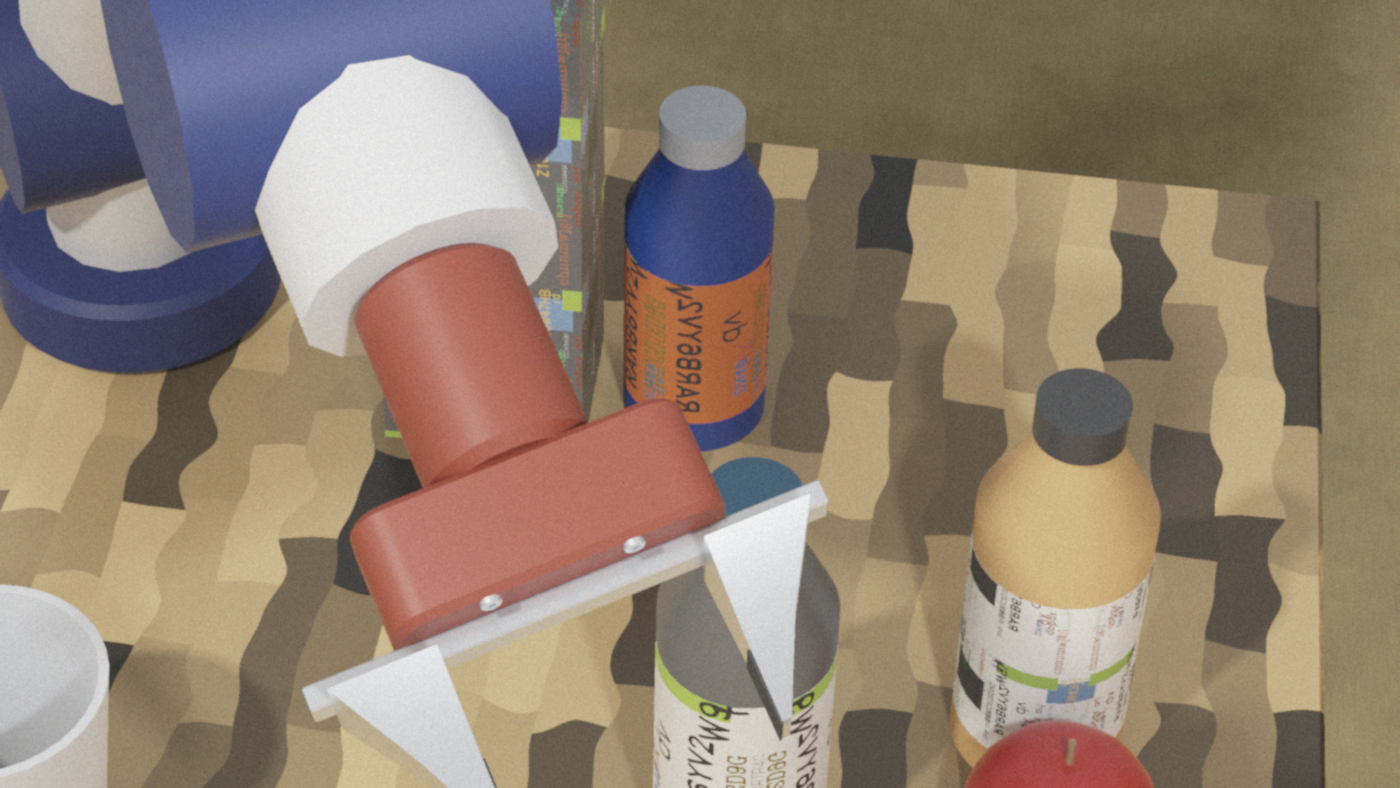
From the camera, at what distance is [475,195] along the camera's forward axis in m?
0.71

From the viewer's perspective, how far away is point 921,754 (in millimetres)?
1077

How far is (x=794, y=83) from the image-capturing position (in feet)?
7.49

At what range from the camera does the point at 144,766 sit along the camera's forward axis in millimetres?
1066

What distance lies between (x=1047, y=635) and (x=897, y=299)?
0.26 metres

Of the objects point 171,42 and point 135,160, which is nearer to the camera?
point 171,42

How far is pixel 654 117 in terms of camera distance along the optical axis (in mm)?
2252

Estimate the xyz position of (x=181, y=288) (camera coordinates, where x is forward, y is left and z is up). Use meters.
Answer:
(1.182, 0.193, 0.039)

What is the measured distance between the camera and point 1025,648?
101.8 centimetres

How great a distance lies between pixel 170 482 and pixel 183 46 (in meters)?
0.47

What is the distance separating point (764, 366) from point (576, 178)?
130 mm

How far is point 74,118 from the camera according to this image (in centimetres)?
112.0

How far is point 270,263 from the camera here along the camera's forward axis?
1.21 meters

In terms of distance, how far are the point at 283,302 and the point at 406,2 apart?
1.697 ft

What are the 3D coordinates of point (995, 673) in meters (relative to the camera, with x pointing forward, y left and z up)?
(1.034, -0.096, -0.091)

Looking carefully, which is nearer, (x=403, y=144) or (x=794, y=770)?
(x=403, y=144)

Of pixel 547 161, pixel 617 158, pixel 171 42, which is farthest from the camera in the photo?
pixel 617 158

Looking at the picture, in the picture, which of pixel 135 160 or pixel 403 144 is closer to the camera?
pixel 403 144

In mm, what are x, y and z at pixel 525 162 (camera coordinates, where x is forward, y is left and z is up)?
(736, 41, 54)

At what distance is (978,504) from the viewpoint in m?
1.01

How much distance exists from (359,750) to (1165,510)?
309 millimetres

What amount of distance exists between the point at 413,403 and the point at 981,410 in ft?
1.69

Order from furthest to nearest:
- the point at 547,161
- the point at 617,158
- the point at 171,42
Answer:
the point at 617,158, the point at 547,161, the point at 171,42
